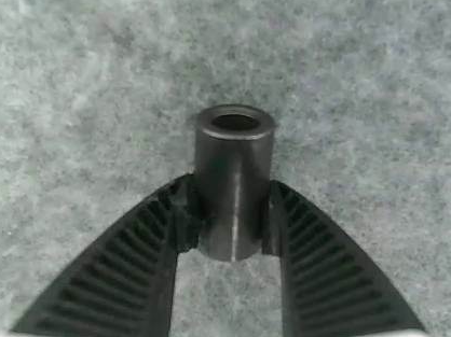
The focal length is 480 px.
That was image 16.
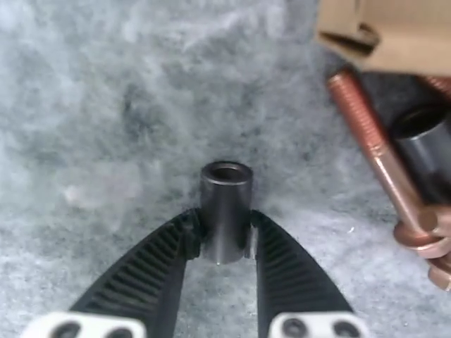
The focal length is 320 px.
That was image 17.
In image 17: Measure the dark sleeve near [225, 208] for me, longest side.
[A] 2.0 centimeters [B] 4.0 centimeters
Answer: B
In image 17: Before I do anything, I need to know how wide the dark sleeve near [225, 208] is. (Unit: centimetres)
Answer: 1.9 centimeters
